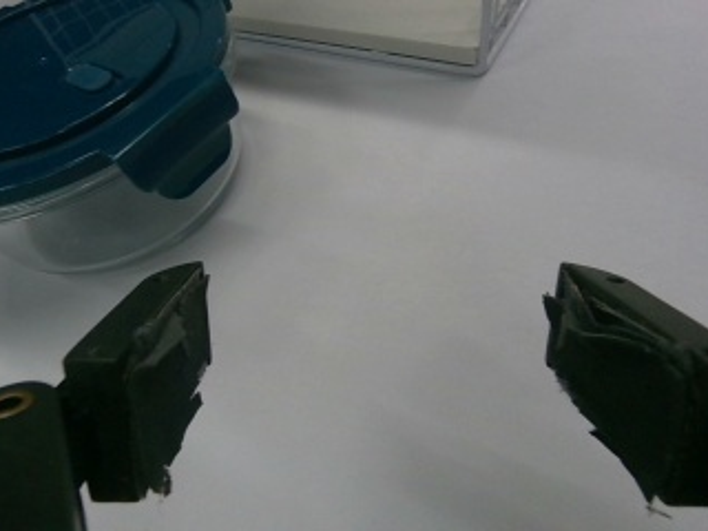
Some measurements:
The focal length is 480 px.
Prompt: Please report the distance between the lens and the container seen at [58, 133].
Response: 6.2 in, roughly.

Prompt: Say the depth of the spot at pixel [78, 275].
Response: 8.3 in or so.

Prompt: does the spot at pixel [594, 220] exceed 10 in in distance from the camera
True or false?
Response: False

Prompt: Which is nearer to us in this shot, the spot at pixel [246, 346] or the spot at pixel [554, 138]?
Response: That's the spot at pixel [246, 346].

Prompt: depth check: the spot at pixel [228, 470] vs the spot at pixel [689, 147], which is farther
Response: I'd go with the spot at pixel [689, 147].

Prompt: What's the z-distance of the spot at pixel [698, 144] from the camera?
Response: 8.2 in from the camera.

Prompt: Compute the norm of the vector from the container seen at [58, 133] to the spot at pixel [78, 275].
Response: 3.0 in or so.

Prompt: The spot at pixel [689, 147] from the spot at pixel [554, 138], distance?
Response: They're about 2.1 in apart.

